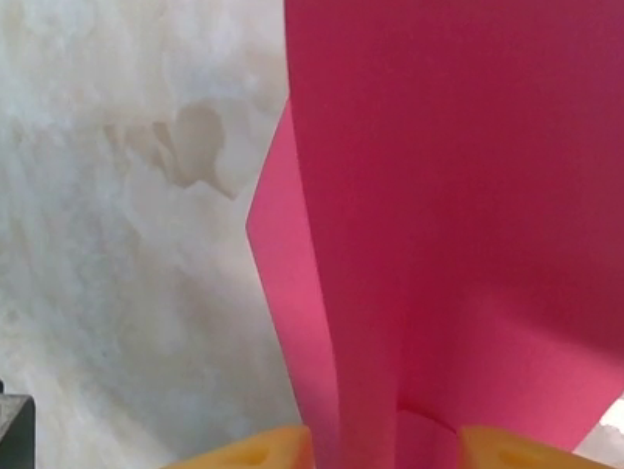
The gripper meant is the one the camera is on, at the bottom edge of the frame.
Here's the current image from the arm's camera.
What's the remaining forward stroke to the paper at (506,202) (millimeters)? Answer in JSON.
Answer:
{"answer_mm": 32}
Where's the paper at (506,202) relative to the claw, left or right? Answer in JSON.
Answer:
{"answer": "right"}
